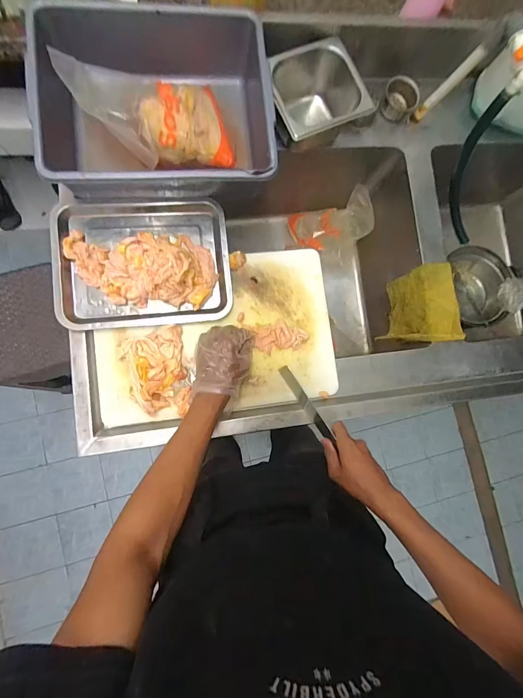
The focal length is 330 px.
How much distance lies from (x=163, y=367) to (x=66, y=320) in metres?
0.185

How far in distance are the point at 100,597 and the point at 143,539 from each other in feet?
0.236

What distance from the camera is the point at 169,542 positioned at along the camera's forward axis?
389 millimetres

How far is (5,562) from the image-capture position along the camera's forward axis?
130.7 cm

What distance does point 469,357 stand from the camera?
0.715 m

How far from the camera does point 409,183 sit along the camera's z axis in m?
0.739

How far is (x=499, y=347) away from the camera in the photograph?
72.3 centimetres

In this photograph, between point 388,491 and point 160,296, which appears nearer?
point 388,491

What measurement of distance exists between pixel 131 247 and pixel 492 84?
84.0 cm

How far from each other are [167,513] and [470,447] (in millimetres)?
1633

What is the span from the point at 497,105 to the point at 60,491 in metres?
1.712

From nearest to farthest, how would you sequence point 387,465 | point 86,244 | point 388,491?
point 388,491 → point 86,244 → point 387,465

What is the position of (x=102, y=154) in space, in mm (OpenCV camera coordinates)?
(-321, -392, 671)

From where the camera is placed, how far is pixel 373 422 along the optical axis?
59.59 inches

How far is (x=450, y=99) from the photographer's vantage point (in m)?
0.766

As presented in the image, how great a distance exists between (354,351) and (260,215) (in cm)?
49.3

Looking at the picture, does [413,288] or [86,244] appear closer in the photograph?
[86,244]

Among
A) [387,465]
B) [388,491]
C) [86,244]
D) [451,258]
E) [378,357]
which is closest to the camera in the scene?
[388,491]

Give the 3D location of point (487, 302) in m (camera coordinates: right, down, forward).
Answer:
(0.659, -0.136, 0.968)

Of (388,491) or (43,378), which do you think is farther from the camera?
(43,378)

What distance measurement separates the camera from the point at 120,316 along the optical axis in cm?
61.6

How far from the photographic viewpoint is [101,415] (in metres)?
0.603

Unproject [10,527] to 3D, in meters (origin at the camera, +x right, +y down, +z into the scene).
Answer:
(-0.988, 0.705, 1.311)
